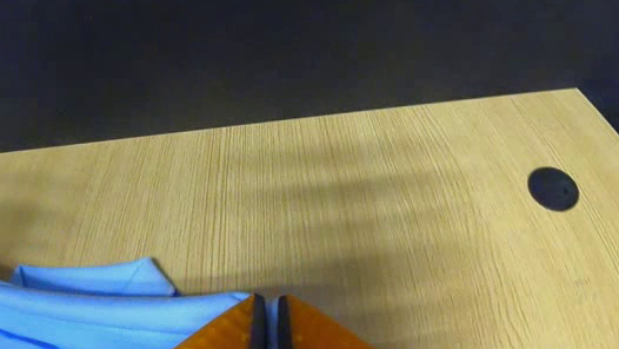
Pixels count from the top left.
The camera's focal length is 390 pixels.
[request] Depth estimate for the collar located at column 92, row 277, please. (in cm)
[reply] Estimated at 25 cm.
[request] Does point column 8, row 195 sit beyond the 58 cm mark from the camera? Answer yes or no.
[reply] No.
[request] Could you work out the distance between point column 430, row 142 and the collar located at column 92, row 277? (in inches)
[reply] I'd say 12 in.
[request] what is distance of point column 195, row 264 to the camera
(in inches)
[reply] The camera is 10 in from point column 195, row 264.
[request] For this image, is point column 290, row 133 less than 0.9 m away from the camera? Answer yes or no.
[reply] Yes.
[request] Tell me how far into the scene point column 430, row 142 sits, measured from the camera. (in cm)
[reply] Its depth is about 33 cm.
